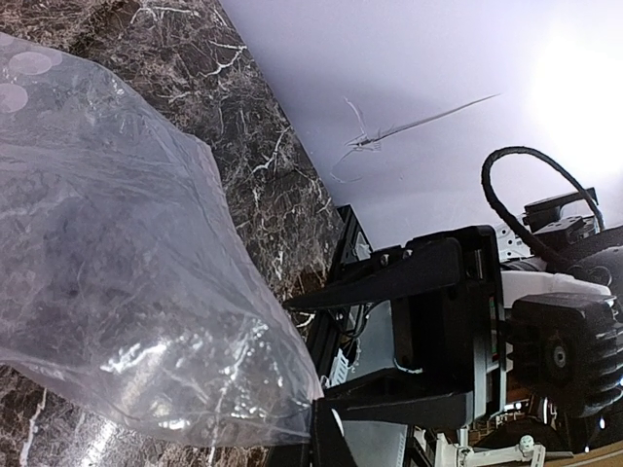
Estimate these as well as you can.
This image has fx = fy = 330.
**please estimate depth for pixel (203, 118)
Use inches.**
15.4 in

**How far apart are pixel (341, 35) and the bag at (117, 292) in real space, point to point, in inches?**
22.5 in

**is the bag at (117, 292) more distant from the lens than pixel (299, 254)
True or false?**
False

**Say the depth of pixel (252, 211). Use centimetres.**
43.3 cm

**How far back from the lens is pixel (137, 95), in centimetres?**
30.1 cm

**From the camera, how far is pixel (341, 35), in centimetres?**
55.3 cm

